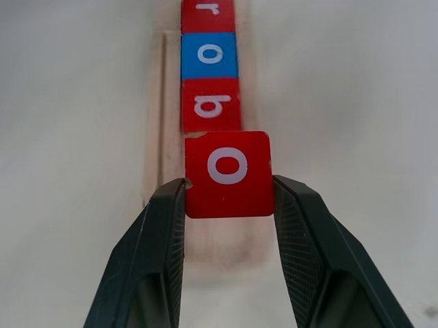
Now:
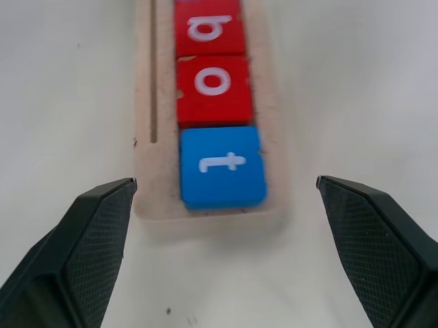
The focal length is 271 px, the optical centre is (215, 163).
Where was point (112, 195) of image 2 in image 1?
on the gripper
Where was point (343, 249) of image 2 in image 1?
on the gripper
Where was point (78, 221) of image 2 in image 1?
on the gripper
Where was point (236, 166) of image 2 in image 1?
moved
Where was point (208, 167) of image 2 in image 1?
moved
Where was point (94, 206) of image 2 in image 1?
on the gripper
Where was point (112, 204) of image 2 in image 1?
on the gripper
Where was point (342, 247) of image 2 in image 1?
on the gripper
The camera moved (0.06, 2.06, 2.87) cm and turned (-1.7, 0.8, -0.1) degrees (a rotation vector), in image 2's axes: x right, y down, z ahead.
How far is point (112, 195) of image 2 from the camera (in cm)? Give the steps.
In image 1: it moves with the camera, so can't triangulate
Depth ≈ 7.8 cm
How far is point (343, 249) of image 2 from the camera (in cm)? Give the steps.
In image 1: it moves with the camera, so can't triangulate
Depth ≈ 8.4 cm
